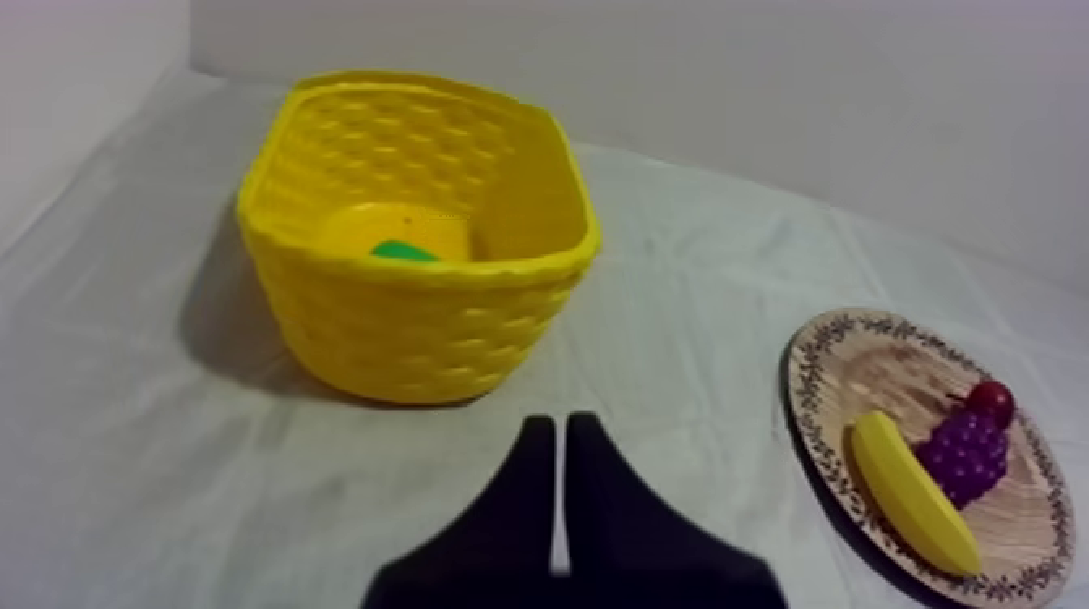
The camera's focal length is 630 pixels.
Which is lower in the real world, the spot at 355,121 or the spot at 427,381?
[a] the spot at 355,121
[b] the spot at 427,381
b
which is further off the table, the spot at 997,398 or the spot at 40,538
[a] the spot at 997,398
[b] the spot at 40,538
a
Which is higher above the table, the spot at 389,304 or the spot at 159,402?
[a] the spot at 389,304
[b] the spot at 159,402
a
